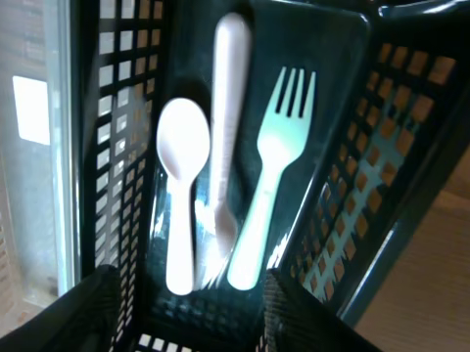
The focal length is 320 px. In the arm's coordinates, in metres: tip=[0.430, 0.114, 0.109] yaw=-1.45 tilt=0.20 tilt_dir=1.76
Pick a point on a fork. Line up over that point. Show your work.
Fork: at (284, 132)
Going straight down, the gripper lands at: (227, 157)
Offset right in the picture ≈ 0.031 m
Offset up in the picture ≈ 0.019 m
Picture right, in the arm's axes = (cos(yaw), sin(yaw)) = (cos(-1.45), sin(-1.45)) = (0.121, -0.993)
Picture up, in the arm's axes = (-sin(yaw), cos(yaw)) = (0.993, 0.121)
Move = offset right × picture right + offset up × picture up = 0.031 × (0.121, -0.993) + 0.019 × (0.993, 0.121) = (0.023, -0.028) m
New position = tip + move = (0.430, 0.114) + (0.023, -0.028) = (0.453, 0.086) m
Distance to move = √(0.023² + (-0.028)²) = 0.036 m
Lined up already (within 0.02 m)? 0.036 ≥ 0.02, so no
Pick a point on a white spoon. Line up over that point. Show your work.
White spoon: at (184, 143)
Going straight down, the gripper lands at: (227, 157)
Offset right in the picture ≈ -0.026 m
Offset up in the picture ≈ 0.006 m
Picture right, in the arm's axes = (cos(yaw), sin(yaw)) = (cos(-1.45), sin(-1.45)) = (0.121, -0.993)
Picture up, in the arm's axes = (-sin(yaw), cos(yaw)) = (0.993, 0.121)
Move = offset right × picture right + offset up × picture up = -0.026 × (0.121, -0.993) + 0.006 × (0.993, 0.121) = (0.003, 0.027) m
New position = tip + move = (0.430, 0.114) + (0.003, 0.027) = (0.433, 0.141) m
Distance to move = √(0.003² + 0.027²) = 0.027 m
Lined up already (within 0.02 m)? 0.027 ≥ 0.02, so no
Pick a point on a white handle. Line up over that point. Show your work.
White handle: at (179, 264)
Going straight down, the gripper lands at: (227, 157)
Offset right in the picture ≈ -0.030 m
Offset up in the picture ≈ -0.088 m
Picture right, in the arm's axes = (cos(yaw), sin(yaw)) = (cos(-1.45), sin(-1.45)) = (0.121, -0.993)
Picture up, in the arm's axes = (-sin(yaw), cos(yaw)) = (0.993, 0.121)
Move = offset right × picture right + offset up × picture up = -0.030 × (0.121, -0.993) + (-0.088) × (0.993, 0.121) = (-0.091, 0.019) m
New position = tip + move = (0.430, 0.114) + (-0.091, 0.019) = (0.339, 0.133) m
Distance to move = √((-0.091)² + 0.019²) = 0.093 m
Lined up already (within 0.02 m)? 0.093 ≥ 0.02, so no
